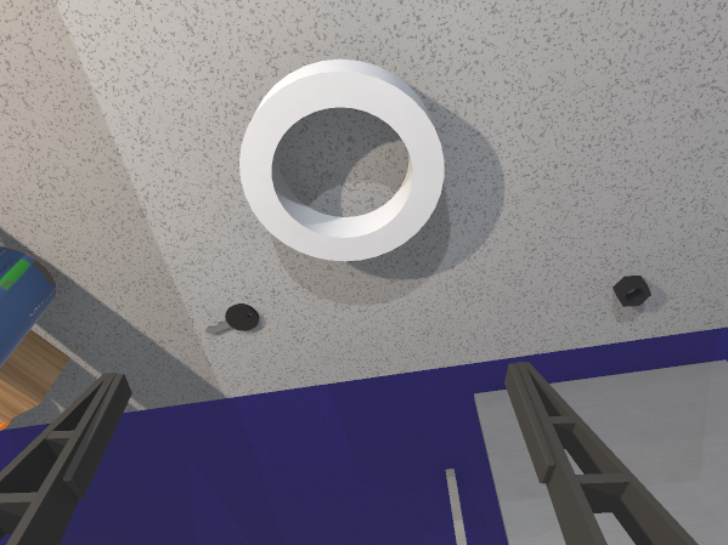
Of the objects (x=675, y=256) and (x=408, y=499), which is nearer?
(x=675, y=256)

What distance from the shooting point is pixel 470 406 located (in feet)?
5.317

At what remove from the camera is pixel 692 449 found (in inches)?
50.90

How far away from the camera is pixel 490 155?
0.280 m

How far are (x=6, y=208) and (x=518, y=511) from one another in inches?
51.93

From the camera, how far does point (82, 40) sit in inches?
9.58

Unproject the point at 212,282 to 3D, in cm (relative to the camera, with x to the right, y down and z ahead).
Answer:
(-10.4, 0.7, 33.4)

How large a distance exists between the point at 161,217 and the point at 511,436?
4.468ft

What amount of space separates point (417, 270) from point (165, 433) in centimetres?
165.5

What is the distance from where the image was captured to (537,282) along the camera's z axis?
13.21 inches

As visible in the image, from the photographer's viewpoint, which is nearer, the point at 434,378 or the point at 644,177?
the point at 644,177

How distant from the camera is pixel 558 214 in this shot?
0.996 feet

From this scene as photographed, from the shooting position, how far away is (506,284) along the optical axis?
0.337 m

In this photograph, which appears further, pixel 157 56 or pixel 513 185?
pixel 513 185

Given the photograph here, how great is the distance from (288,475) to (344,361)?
1663 mm

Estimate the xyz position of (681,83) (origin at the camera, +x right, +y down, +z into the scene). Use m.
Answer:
(0.168, -0.100, 0.257)

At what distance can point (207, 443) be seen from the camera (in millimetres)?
1737
